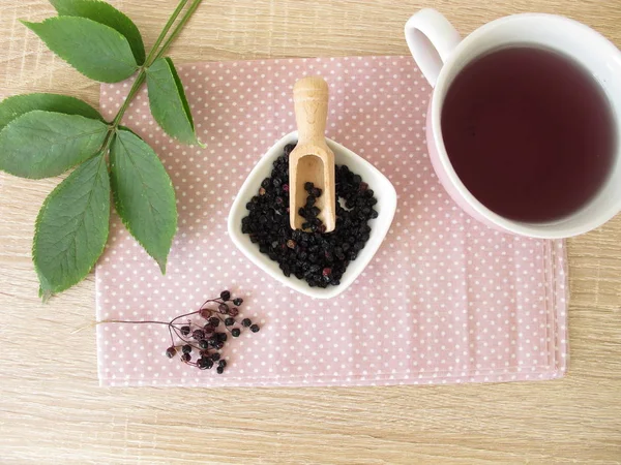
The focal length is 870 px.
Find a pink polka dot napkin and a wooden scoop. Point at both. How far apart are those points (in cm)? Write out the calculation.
Pink polka dot napkin: pixel (390, 305), depth ≈ 42.4 cm
Wooden scoop: pixel (312, 153), depth ≈ 39.2 cm
Gap in the image plane ≈ 8.1 cm
Depth gap = 42.4 − 39.2 = 3.2 cm
Distance = √(gap in the image plane² + depth gap²) = √(8.1² + 3.2²) = 8.7 cm
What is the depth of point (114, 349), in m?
0.425
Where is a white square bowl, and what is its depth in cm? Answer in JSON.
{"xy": [375, 224], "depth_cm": 41.1}
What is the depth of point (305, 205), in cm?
41.2
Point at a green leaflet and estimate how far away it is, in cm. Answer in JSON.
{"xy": [72, 227], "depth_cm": 40.9}
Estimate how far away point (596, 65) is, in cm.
36.6
